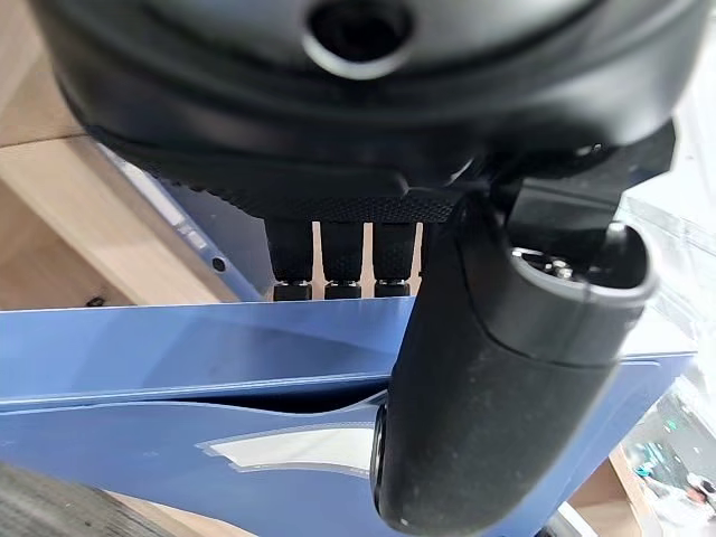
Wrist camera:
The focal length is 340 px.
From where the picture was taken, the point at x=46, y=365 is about 11 centimeters away.
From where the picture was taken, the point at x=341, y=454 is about 12 centimeters away.
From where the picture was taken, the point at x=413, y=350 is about 8 centimeters away.
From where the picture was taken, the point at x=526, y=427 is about 7 centimeters away.
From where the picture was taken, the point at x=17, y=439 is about 11 centimeters away.
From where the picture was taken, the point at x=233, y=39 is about 4 centimeters away.
